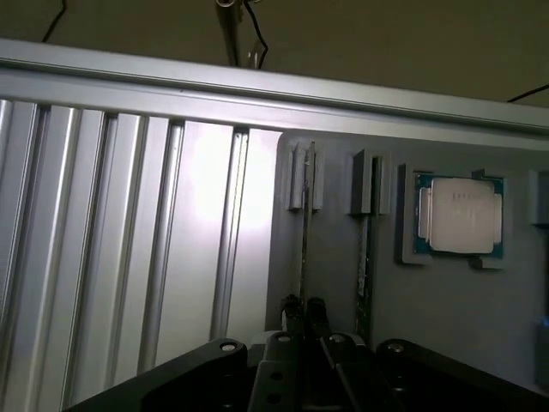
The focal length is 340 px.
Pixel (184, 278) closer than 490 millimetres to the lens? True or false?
True
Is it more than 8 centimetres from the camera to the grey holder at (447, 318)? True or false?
True
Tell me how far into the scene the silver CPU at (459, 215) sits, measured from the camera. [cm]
Approx. 18.9 centimetres
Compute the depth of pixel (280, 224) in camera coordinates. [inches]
Approx. 7.9 inches
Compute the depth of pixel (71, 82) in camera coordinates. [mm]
Approx. 205 millimetres
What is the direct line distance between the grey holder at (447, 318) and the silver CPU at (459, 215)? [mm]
Approx. 62 millimetres
